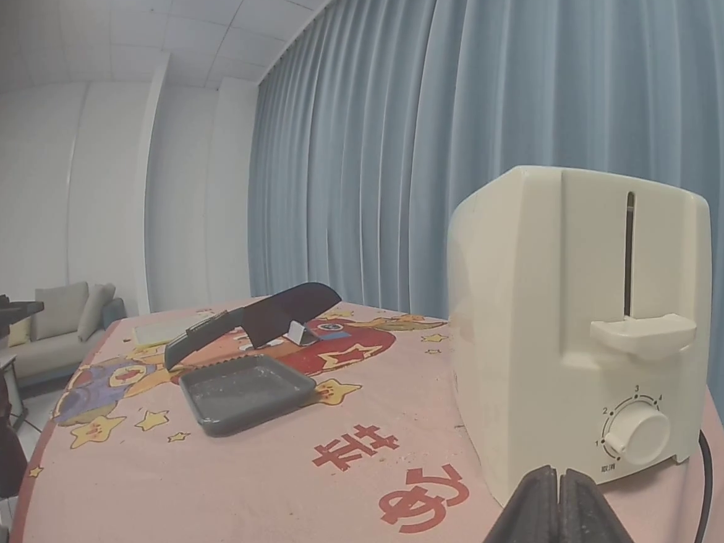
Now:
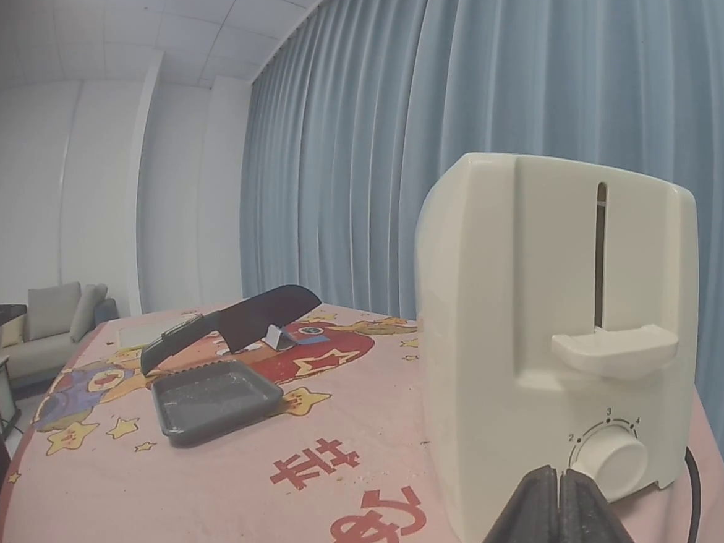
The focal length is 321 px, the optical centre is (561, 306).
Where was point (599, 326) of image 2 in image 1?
[628, 315]
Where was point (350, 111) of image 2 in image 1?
[359, 112]
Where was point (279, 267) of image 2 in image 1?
[288, 266]
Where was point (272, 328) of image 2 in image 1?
[295, 324]
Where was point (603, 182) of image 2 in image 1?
[631, 191]
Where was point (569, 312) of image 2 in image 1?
[603, 303]
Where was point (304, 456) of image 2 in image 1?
[344, 441]
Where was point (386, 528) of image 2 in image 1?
[432, 501]
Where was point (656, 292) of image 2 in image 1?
[675, 287]
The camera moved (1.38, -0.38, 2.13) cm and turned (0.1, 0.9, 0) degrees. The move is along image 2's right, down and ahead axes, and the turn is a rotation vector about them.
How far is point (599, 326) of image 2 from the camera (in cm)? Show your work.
In image 1: (628, 315)
Lens distortion: small
Corrected for the turn = (628, 315) rotated by (-0.1, -0.9, 0) degrees = (623, 316)
Disparity in x = 623 - 599 = 24 px
Pixels from centre = 623 - 561 = 62 px
Depth = (focal length * move right - pixels from centre * move ahead) / disparity = (321 * 1.38 - 62 * 2.13) / 24 = (442.98 - 132.06) / 24 = 310.92 / 24 = 13.0 cm
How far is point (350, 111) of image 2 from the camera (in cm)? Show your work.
In image 1: (359, 112)
Lens distortion: too large to triangulate
Estimated depth ≈ 136.4 cm
